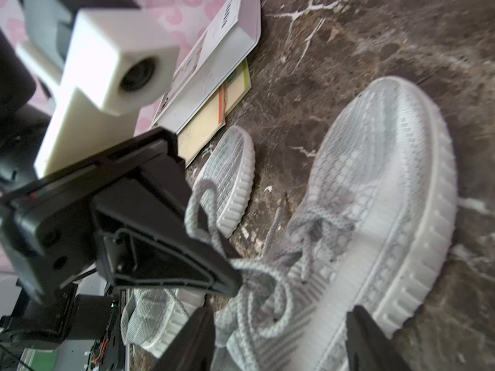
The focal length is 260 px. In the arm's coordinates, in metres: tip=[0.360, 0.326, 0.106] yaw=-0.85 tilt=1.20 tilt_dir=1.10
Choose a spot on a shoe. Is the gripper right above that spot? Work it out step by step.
Shoe: at (359, 251)
Spot straight below the gripper: (388, 336)
Error right in the image ≈ 0.011 m (measured parallel to the ground, though from here the point appears left of the landing spot)
Error up in the image ≈ 0.035 m
Image right, in the arm's axes = (cos(yaw), sin(yaw)) = (cos(-0.85), sin(-0.85)) = (0.660, -0.751)
Image up, in the arm's axes = (-sin(yaw), cos(yaw)) = (0.751, 0.660)
Move = error right · image right + error up · image up = 0.011 · (0.660, -0.751) + 0.035 · (0.751, 0.660) = (0.034, 0.015) m
New position = tip + move = (0.360, 0.326) + (0.034, 0.015) = (0.394, 0.341) m
Length of the move = √(0.034² + 0.015²) = 0.037 m
Lined up (within 0.02 m)? 0.037 ≥ 0.02, so no
